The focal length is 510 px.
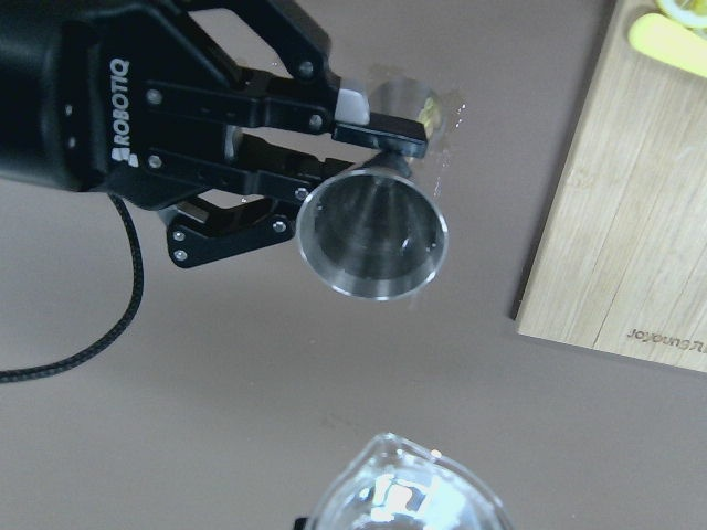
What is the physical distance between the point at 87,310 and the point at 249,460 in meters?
0.26

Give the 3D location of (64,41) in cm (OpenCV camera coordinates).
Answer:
(-9.4, -7.2, 16.5)

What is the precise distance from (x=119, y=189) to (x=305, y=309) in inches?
11.61

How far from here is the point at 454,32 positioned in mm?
344

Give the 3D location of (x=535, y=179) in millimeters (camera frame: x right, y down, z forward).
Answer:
(134, -63, 380)

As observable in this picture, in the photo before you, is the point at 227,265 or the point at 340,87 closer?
the point at 340,87

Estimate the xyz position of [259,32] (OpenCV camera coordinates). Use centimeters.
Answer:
(-3.2, -7.7, 17.0)

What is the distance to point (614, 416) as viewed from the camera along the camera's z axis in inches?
18.58

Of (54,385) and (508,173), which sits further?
(54,385)

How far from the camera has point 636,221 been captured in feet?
1.20

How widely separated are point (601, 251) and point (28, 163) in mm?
362

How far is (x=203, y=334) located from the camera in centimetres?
53.0

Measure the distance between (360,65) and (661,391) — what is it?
1.236 feet

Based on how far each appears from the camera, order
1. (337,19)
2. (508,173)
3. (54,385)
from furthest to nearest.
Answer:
(54,385) > (508,173) > (337,19)

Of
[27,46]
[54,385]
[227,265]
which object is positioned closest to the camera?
[27,46]

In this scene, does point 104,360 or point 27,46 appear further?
point 104,360

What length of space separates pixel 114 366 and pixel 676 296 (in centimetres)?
56.4

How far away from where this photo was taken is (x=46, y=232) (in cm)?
50.8

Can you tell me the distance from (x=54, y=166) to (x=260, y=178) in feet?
0.23

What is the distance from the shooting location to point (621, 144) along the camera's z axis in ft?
1.12

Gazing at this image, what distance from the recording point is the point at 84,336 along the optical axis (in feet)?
1.87

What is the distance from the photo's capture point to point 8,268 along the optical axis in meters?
0.55

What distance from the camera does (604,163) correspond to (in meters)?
0.35
